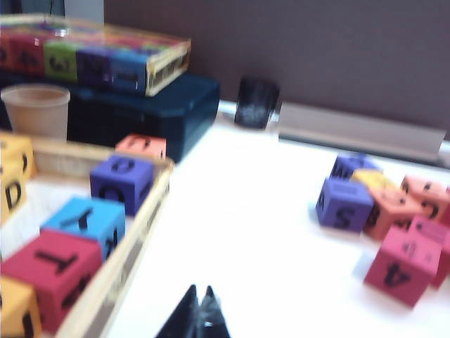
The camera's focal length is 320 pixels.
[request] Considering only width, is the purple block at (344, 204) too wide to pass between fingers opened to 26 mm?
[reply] yep
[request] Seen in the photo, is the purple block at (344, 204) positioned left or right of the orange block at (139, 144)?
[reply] right
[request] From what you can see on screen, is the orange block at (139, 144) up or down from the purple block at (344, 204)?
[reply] up
